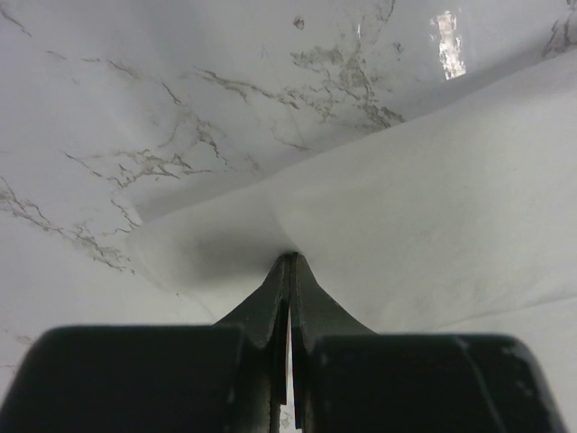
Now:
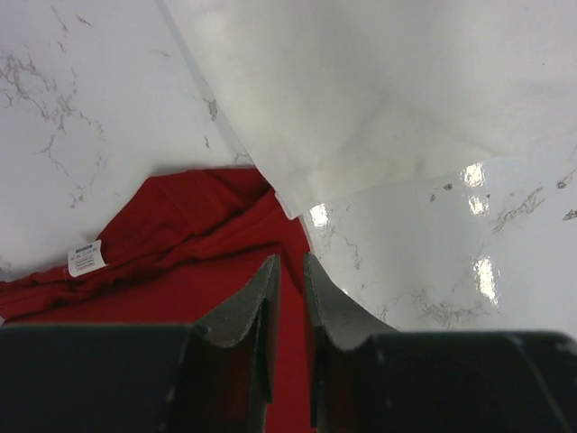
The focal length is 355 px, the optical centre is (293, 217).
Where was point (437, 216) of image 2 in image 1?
out of view
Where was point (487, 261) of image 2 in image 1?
out of view
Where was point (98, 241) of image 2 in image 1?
out of view
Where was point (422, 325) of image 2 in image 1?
out of view
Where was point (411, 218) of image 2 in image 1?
out of view
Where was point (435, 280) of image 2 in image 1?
out of view
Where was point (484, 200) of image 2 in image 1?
out of view
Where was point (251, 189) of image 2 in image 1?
out of view
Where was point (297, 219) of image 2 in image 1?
out of view
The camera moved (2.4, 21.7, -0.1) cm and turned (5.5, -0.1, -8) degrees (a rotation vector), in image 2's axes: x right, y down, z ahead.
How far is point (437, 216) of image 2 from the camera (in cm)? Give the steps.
Match in image 1: out of view, so can't triangulate
Depth ≈ 23.8 cm
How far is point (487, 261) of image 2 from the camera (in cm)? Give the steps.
Match in image 1: out of view, so can't triangulate
Depth ≈ 25.3 cm
